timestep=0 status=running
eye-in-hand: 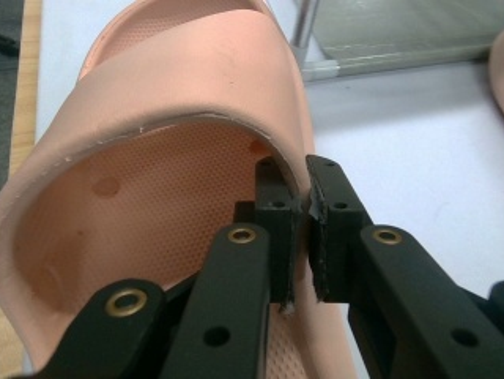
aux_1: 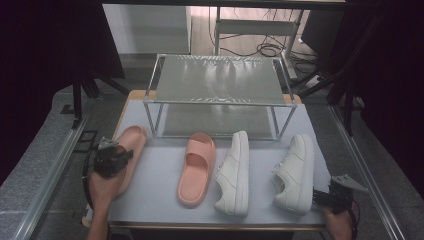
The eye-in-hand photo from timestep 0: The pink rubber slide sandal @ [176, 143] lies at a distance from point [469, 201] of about 6.3 inches.
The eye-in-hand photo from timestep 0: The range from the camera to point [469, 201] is 7.2 inches.
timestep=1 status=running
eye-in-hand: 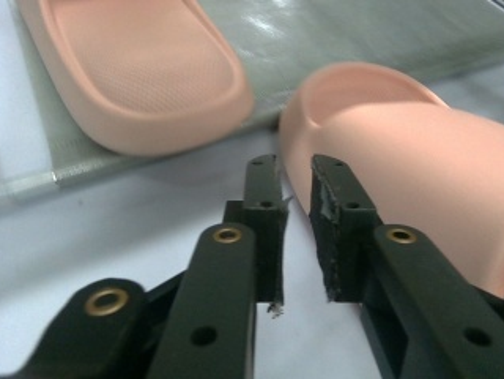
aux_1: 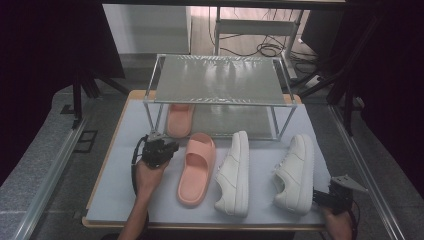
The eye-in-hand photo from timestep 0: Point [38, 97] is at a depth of 7.9 inches.
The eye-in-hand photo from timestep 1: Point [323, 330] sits 5.6 inches from the camera.
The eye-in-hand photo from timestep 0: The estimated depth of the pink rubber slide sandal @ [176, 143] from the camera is 5.7 inches.
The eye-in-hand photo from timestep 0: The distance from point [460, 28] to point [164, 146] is 10.1 inches.
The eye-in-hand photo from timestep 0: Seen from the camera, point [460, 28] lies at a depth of 10.2 inches.
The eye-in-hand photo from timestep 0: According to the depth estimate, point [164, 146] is 5.6 inches from the camera.
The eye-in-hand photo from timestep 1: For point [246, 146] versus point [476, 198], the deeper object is point [246, 146].
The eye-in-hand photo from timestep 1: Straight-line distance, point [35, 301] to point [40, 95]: 4.5 inches.
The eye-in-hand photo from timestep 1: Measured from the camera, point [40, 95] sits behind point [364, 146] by 2.4 inches.
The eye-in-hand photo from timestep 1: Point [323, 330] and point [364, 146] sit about 3.1 inches from each other.
